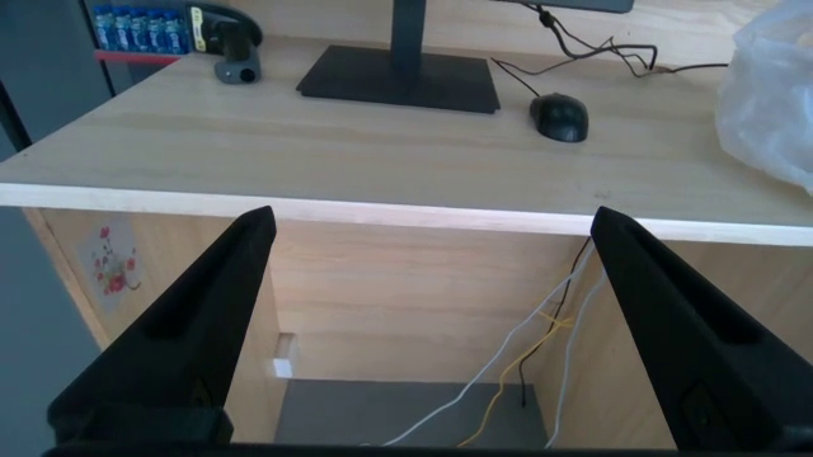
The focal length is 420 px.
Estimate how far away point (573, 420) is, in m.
0.977
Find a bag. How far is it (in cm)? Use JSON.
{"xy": [766, 89], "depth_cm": 37.0}
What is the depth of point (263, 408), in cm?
96.4
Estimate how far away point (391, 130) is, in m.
0.389
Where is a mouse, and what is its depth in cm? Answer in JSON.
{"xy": [557, 109], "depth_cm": 41.3}
